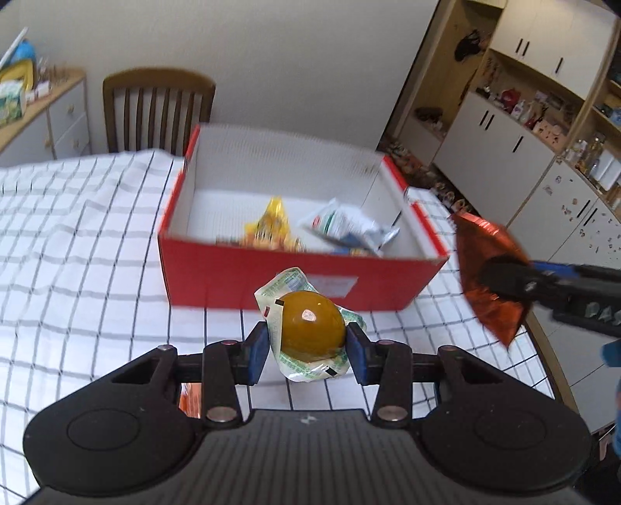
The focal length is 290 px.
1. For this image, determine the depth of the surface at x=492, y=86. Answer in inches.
71.6 inches.
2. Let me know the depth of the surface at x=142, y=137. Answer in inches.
36.0 inches.
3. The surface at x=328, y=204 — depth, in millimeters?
424 millimeters.
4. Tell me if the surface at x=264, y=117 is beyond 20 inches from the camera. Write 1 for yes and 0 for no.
1
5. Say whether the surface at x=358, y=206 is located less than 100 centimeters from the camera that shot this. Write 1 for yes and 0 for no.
1
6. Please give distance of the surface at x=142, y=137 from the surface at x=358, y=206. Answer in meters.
0.924 meters.
